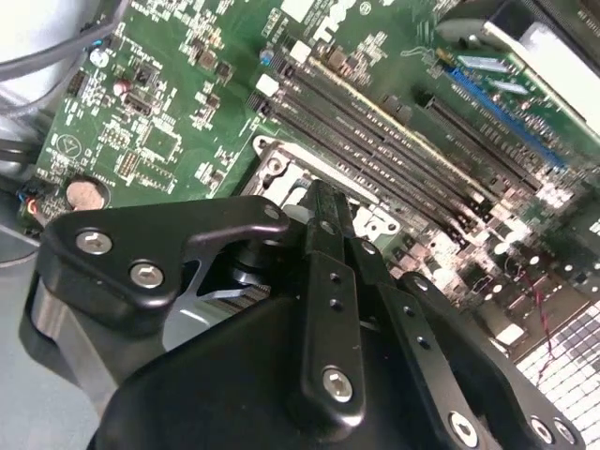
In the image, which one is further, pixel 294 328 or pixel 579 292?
pixel 579 292

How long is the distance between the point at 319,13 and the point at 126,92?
100mm

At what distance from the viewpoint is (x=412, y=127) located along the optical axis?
205 millimetres

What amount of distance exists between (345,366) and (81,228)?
57mm

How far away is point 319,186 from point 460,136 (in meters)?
0.101

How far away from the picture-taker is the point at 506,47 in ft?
0.410

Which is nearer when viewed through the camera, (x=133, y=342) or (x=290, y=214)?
(x=133, y=342)

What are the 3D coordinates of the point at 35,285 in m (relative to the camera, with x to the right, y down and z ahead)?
(-0.052, 0.012, 0.072)

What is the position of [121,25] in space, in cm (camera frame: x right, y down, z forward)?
(-8.4, -9.4, 17.5)

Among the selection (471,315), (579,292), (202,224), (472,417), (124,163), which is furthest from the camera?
(471,315)

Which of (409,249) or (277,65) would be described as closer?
(277,65)

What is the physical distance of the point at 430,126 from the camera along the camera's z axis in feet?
0.674

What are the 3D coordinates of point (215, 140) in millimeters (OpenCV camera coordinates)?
(-46, -45, 202)

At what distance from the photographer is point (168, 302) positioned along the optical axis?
6.9 cm

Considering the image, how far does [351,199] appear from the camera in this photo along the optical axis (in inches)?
8.60

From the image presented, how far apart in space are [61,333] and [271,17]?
0.536 ft

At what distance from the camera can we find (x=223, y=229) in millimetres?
94

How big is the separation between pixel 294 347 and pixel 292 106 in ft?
0.484

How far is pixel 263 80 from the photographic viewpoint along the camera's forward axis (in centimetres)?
17.2

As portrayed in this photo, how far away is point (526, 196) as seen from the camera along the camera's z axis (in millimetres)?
229

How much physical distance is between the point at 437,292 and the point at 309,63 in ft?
0.412

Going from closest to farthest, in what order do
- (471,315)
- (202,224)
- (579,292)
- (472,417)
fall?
(472,417) < (202,224) < (579,292) < (471,315)

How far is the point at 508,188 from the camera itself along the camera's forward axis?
0.737ft
